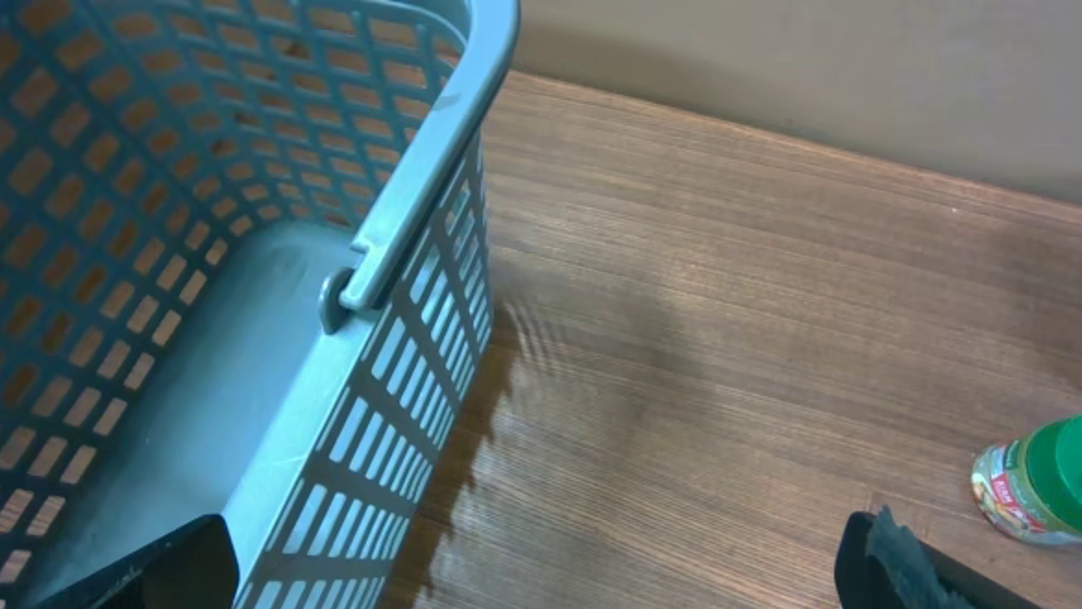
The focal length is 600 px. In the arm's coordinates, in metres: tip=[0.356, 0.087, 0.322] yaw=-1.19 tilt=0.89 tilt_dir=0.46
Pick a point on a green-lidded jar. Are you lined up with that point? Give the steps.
Green-lidded jar: at (1049, 480)
Going straight down, the gripper lands at: (583, 594)
Gap right in the image ≈ 0.264 m
Gap up in the image ≈ 0.058 m
Image right, in the arm's axes = (cos(yaw), sin(yaw)) = (cos(-1.19), sin(-1.19)) = (0.372, -0.928)
Image up, in the arm's axes = (-sin(yaw), cos(yaw)) = (0.928, 0.372)
Move = gap right × image right + gap up × image up = 0.264 × (0.372, -0.928) + 0.058 × (0.928, 0.372) = (0.152, -0.223) m
New position = tip + move = (0.356, 0.087) + (0.152, -0.223) = (0.508, -0.136) m
Length of the move = √(0.152² + (-0.223)²) = 0.270 m
Lined up (within 0.02 m)? 0.270 ≥ 0.02, so no
